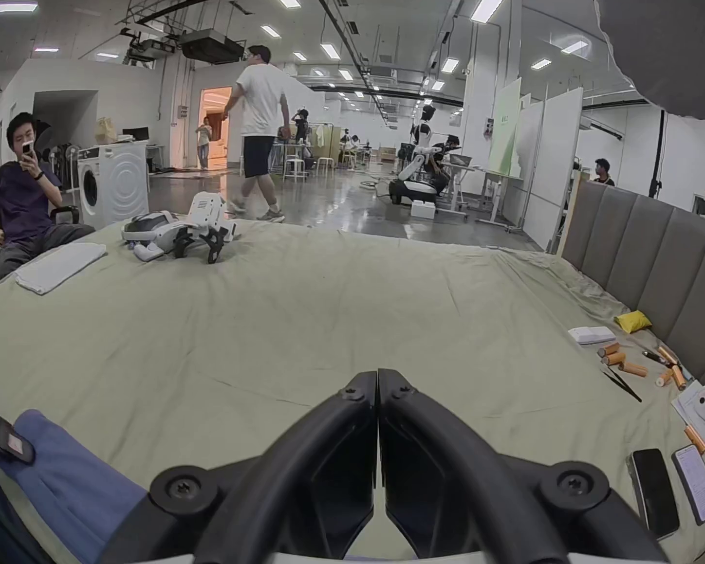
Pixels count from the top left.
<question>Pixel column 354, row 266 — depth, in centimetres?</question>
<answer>76.1cm</answer>
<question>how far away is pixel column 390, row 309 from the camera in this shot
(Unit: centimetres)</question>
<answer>58.2cm</answer>
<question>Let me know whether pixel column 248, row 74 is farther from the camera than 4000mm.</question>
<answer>no</answer>
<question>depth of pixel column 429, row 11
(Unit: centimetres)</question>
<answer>385.5cm</answer>
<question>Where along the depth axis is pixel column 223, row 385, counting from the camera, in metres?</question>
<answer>0.365m</answer>
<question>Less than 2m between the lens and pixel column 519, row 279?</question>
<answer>yes</answer>
